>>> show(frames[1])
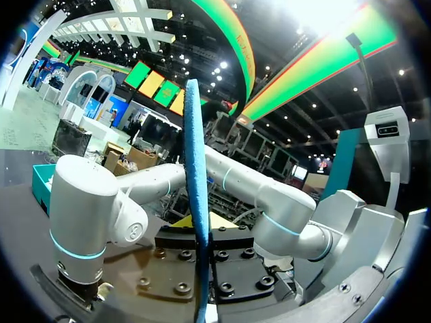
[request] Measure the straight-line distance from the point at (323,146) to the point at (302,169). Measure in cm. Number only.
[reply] 170
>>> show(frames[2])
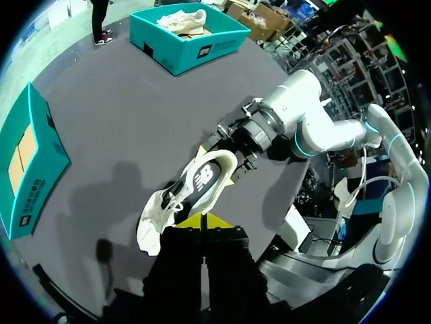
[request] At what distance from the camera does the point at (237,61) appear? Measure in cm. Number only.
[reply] 50
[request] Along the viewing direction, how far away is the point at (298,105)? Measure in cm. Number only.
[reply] 26
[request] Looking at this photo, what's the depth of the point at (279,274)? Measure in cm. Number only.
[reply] 47
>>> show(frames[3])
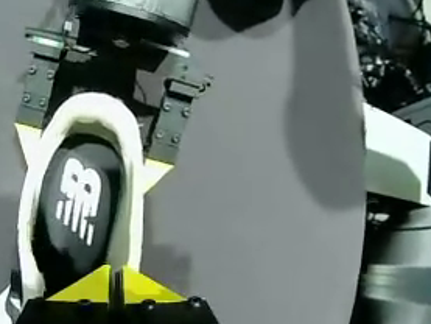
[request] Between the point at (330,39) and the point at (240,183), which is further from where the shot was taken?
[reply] point at (330,39)
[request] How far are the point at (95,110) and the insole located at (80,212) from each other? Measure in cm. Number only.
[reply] 9
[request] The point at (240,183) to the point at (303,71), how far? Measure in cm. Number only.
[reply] 17
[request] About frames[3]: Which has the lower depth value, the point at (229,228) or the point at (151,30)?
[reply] point at (151,30)
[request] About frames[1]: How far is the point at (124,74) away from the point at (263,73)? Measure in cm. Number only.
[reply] 648
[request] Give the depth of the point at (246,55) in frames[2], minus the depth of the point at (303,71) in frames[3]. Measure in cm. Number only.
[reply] 15
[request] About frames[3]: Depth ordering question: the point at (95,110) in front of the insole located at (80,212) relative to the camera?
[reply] Yes
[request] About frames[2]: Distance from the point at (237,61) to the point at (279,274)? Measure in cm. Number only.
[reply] 101
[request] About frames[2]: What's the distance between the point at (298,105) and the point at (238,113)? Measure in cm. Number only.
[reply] 21
